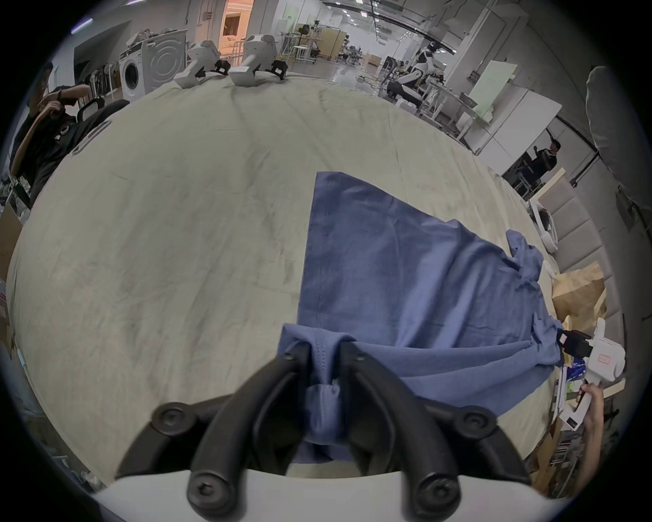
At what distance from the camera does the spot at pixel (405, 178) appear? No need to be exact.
around 29 cm
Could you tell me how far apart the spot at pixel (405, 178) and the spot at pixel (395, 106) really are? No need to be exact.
around 59 cm
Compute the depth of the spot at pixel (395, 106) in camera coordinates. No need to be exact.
around 58 cm
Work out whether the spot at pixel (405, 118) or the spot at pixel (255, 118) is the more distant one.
the spot at pixel (405, 118)
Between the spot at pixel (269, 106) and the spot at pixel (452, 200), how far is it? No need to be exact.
around 41 cm
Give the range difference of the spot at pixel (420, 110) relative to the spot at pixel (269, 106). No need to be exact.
around 231 cm
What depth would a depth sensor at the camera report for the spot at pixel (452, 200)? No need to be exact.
around 31 cm
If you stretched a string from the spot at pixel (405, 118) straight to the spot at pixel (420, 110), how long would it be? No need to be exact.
around 349 cm
